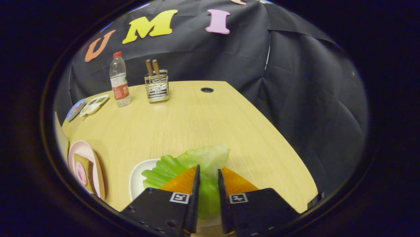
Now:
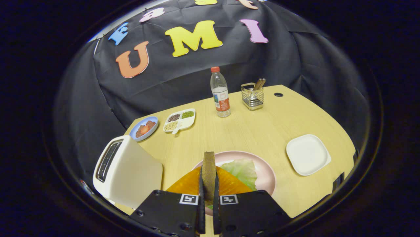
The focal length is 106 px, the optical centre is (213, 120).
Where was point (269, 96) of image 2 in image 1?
[192, 90]
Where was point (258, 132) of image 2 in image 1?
[128, 129]
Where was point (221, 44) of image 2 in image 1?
[170, 32]
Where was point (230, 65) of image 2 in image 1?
[168, 53]
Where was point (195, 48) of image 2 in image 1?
[143, 36]
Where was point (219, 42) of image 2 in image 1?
[168, 30]
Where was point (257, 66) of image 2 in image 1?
[202, 58]
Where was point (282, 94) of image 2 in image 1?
[212, 90]
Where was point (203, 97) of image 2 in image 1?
[133, 85]
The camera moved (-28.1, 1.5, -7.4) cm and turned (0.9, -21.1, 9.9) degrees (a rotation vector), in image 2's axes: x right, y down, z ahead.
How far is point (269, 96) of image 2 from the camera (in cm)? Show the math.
Same point in image 1: (192, 90)
Lens distortion: too large to triangulate
Depth ≈ 54.8 cm
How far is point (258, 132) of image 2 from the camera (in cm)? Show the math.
Same point in image 1: (128, 129)
Lens distortion: too large to triangulate
Depth ≈ 34.4 cm
